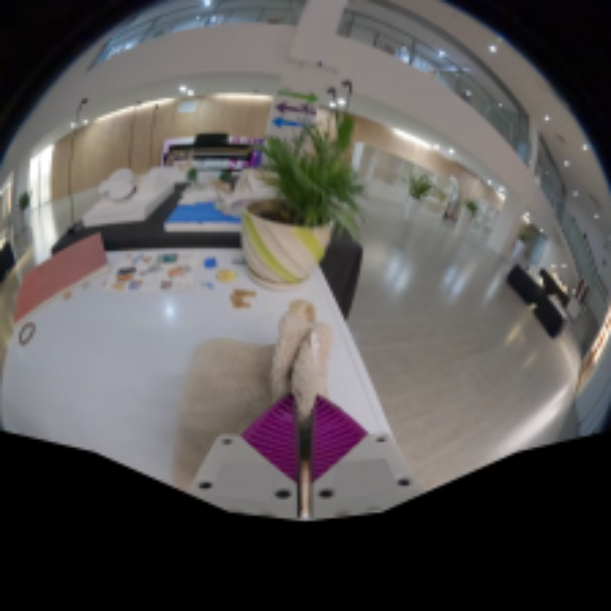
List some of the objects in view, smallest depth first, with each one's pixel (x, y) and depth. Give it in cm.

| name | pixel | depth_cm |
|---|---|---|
| beige woven placemat | [227, 388] | 27.9 |
| green potted plant | [312, 173] | 35.4 |
| striped plant pot | [279, 255] | 40.3 |
| sticker sheet | [143, 271] | 43.4 |
| brown puzzle piece | [238, 298] | 43.6 |
| blue folder | [203, 211] | 72.2 |
| green potted plant | [192, 175] | 100.6 |
| directional sign | [282, 107] | 242.7 |
| green potted plant | [421, 186] | 411.7 |

